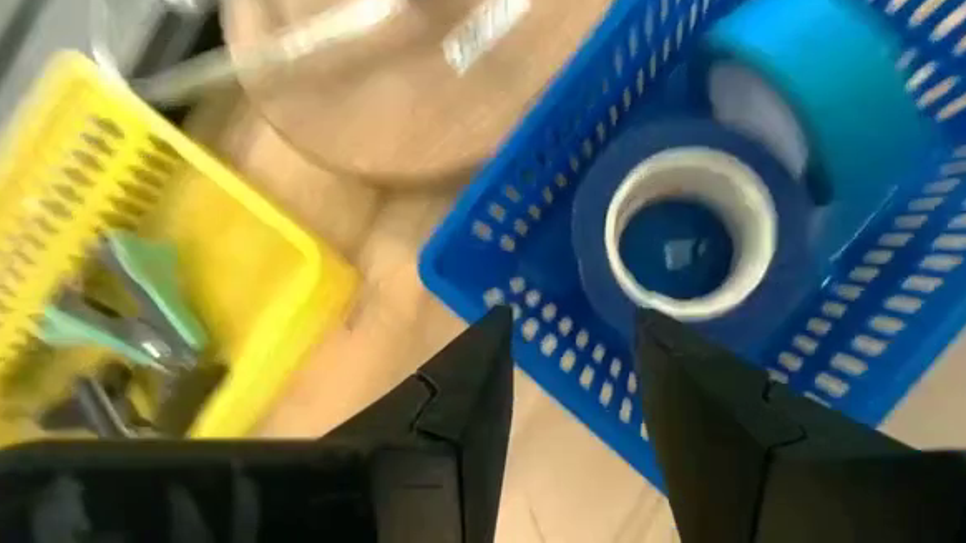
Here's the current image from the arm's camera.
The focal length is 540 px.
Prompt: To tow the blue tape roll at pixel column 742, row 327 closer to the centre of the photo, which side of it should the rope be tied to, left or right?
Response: left

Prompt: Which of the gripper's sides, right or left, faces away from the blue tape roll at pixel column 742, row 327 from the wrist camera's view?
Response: left

